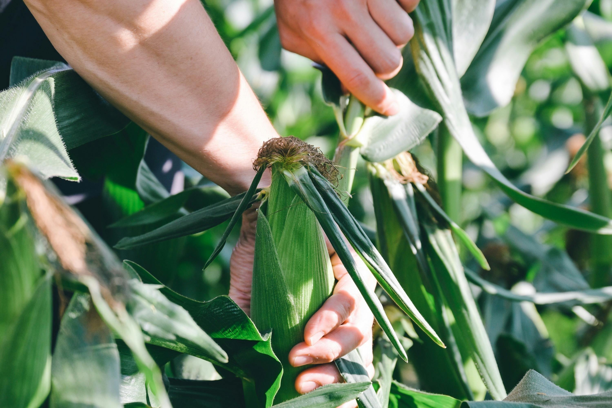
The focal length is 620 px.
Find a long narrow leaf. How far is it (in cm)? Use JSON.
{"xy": [341, 249], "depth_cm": 44.7}
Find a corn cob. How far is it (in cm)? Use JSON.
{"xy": [287, 273], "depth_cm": 48.3}
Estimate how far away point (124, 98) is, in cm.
53.6
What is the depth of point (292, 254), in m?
0.485
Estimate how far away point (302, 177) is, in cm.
47.6
